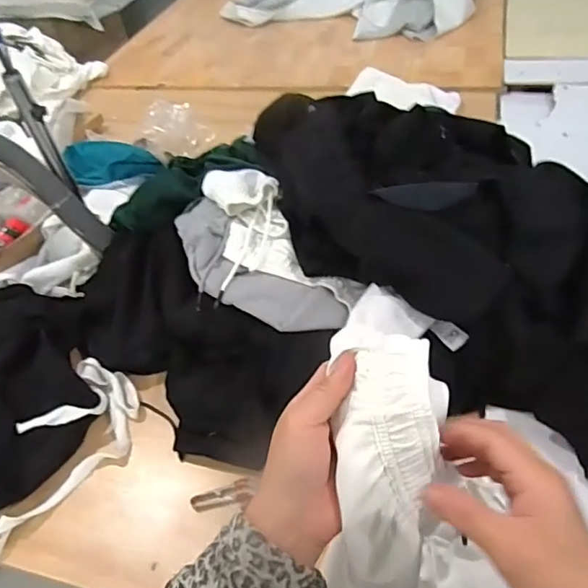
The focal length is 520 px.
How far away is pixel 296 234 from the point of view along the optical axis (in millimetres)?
690

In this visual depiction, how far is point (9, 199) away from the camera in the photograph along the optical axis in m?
1.01

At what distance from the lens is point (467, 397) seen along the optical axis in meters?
0.67

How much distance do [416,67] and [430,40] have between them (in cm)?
15.5

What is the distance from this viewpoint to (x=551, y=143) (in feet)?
3.40

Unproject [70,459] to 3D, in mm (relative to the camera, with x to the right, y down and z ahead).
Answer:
(-295, 219, 699)

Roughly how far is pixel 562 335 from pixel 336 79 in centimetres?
101.1

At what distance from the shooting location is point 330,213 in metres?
0.65

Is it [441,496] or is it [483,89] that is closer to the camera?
[441,496]

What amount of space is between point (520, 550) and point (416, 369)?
11.6 cm

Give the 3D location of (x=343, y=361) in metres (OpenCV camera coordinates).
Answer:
(0.033, 0.046, 0.352)

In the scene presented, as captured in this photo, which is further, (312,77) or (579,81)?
(312,77)

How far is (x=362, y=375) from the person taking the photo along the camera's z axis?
34.6 cm

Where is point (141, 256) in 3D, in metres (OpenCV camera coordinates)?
(-0.235, -0.058, 0.807)

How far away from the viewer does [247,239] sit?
0.73 meters

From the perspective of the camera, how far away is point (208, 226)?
2.428 feet

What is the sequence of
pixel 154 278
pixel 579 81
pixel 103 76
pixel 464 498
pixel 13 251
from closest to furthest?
pixel 464 498 < pixel 154 278 < pixel 13 251 < pixel 579 81 < pixel 103 76

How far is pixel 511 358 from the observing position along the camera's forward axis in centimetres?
62.2

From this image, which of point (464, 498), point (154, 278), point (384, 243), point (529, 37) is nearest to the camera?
point (464, 498)

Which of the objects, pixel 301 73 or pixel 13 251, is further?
pixel 301 73

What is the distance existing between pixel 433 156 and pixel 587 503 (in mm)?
464

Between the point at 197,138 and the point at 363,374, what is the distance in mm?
986

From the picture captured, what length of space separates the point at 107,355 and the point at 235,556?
516 millimetres
